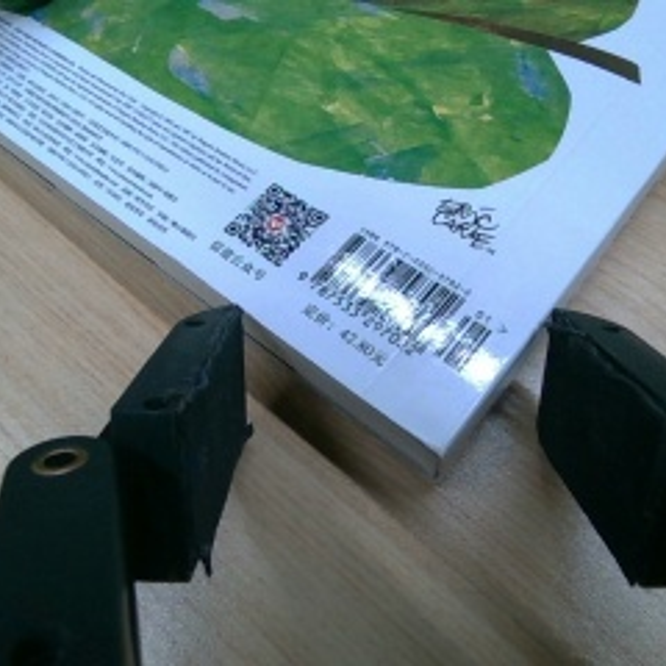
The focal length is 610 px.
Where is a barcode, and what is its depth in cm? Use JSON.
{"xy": [387, 289], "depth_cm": 9.2}
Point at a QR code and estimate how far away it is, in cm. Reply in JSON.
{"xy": [281, 220], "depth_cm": 10.0}
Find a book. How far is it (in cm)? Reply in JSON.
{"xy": [376, 165], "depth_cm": 10.3}
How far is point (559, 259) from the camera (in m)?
0.093
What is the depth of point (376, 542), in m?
0.100
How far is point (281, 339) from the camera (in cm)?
9.2
